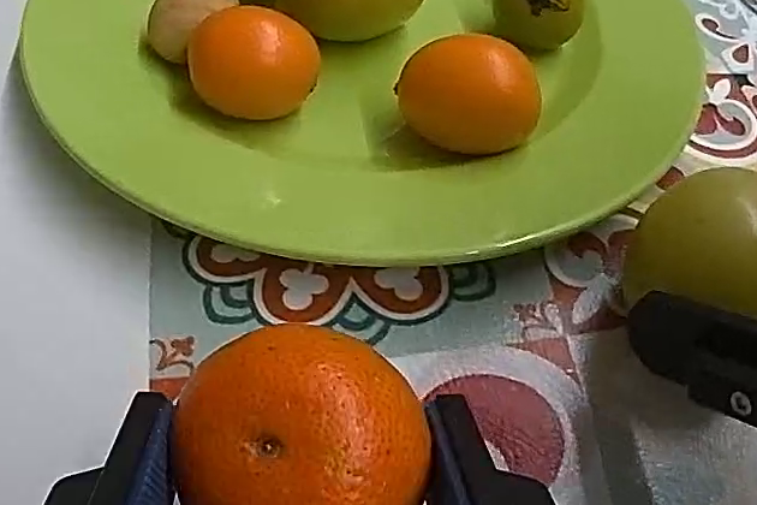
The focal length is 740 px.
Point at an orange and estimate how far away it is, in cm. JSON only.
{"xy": [302, 452], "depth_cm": 10.4}
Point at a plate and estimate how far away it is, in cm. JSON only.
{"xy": [308, 203], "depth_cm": 17.6}
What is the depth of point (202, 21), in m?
0.205
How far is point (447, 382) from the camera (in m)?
0.164
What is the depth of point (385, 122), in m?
0.208
